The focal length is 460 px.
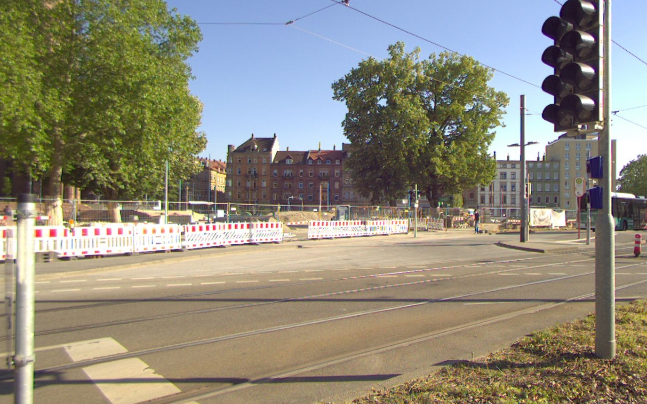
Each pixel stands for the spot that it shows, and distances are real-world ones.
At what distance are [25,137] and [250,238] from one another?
55.7ft

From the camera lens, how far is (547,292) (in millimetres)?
8186

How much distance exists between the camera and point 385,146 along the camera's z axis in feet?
165

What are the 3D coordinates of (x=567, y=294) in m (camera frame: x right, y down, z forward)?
(4.38, 1.60, 8.01)

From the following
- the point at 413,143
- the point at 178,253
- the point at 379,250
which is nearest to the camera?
the point at 178,253

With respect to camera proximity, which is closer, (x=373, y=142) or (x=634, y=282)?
(x=634, y=282)

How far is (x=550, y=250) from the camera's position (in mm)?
17281

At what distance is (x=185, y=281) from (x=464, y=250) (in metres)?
10.9

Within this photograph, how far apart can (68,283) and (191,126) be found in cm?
3477

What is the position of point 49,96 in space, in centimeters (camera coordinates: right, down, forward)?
(-1416, -531, 2523)

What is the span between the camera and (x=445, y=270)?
36.7ft

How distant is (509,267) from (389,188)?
4060 cm

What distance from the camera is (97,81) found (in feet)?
88.4

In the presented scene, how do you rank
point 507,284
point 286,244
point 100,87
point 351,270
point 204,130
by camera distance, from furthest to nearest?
point 204,130 > point 100,87 > point 286,244 > point 351,270 > point 507,284

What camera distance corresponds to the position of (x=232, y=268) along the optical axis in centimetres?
1205

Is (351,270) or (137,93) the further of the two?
(137,93)

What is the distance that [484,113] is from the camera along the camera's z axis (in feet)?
192

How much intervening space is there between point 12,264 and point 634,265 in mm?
16975

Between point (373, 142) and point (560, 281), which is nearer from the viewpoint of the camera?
point (560, 281)

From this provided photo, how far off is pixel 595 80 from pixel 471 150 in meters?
55.9

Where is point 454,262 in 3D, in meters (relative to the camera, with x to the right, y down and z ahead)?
(3.77, 1.66, 13.05)

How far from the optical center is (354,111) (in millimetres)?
58010

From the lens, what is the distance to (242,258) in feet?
48.9
